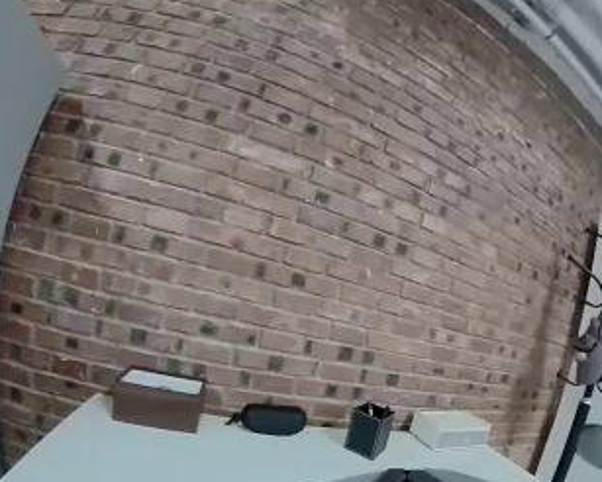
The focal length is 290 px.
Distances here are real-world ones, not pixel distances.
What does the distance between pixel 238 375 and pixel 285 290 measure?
0.26 meters

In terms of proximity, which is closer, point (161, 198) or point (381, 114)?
point (161, 198)

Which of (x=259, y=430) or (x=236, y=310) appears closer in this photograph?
(x=259, y=430)

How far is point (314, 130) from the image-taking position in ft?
2.88

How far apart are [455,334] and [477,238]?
36.3 cm

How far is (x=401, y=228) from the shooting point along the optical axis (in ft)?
2.93

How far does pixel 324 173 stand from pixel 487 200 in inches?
24.04

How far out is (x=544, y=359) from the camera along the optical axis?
96.8 cm

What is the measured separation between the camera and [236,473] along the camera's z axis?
0.49m

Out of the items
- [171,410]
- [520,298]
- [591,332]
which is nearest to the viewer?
[171,410]

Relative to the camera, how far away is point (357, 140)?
0.90m

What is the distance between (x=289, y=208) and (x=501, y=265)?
2.618ft

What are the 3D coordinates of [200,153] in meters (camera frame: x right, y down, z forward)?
(-0.259, -0.227, 0.817)

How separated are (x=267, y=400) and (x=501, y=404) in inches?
37.63

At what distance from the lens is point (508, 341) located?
93.5cm

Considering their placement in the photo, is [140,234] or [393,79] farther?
[393,79]

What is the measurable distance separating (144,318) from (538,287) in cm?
142.2

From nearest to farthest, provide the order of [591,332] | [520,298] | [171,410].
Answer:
[171,410] → [591,332] → [520,298]

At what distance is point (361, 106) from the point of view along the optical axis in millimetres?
911

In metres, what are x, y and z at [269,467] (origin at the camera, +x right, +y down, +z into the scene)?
(-0.098, 0.459, 0.524)

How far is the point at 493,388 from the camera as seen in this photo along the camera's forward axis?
898mm

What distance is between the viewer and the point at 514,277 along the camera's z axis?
970 millimetres

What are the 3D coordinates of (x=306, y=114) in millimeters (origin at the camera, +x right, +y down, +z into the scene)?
(5, -359, 878)
